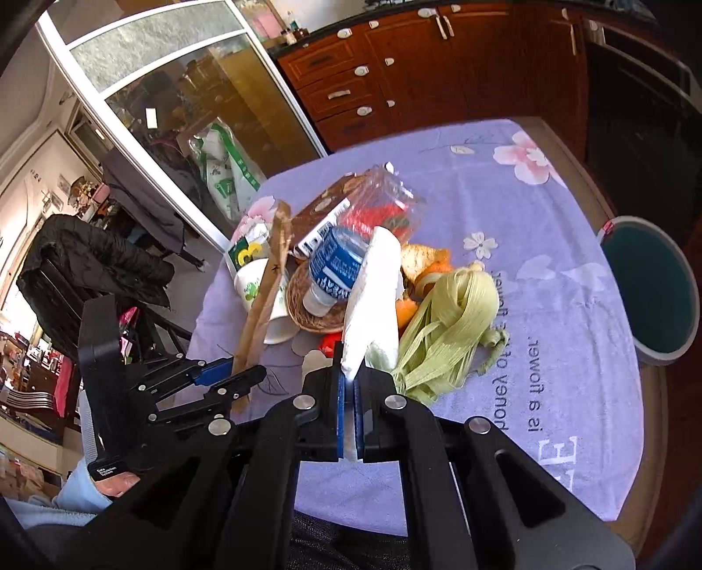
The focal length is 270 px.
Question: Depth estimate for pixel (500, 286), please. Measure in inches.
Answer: around 9.5 in

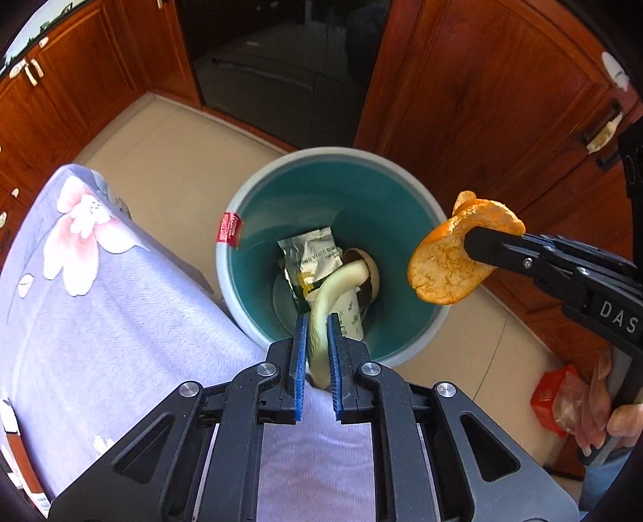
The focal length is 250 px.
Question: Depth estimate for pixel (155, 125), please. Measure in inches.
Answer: around 31.9 in

